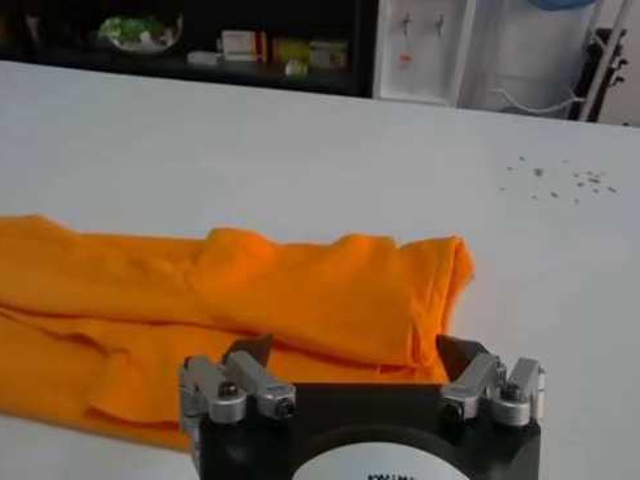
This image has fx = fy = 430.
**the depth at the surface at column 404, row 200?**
0.41 meters.

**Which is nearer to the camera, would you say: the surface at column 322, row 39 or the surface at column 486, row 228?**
The surface at column 486, row 228 is closer to the camera.

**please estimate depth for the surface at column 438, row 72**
Roughly 1.44 meters.

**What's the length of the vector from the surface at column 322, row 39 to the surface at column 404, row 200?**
Looks like 1.54 meters.

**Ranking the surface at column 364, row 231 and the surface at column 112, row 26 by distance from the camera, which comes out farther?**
The surface at column 112, row 26.

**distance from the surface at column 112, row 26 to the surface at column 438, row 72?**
Close to 1.31 meters.

